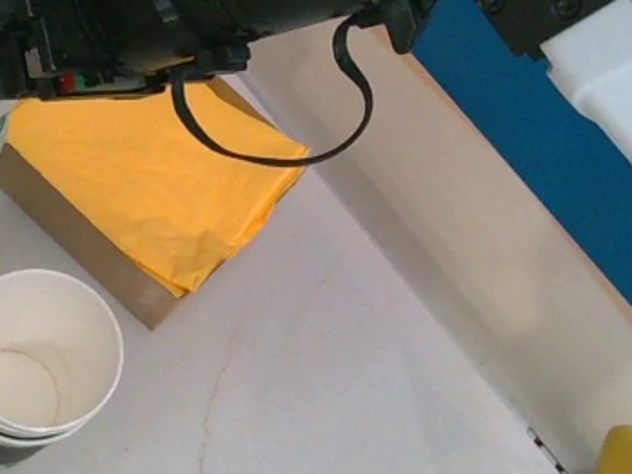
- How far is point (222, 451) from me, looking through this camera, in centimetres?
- 52.4cm or so.
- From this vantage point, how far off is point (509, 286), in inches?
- 28.8in from the camera.
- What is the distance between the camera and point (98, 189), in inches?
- I'd estimate 20.9in.
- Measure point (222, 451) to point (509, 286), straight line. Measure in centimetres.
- Somewhere around 34.7cm.
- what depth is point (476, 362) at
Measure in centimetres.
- It's about 71.7cm away.
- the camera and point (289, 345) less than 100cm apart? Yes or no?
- yes
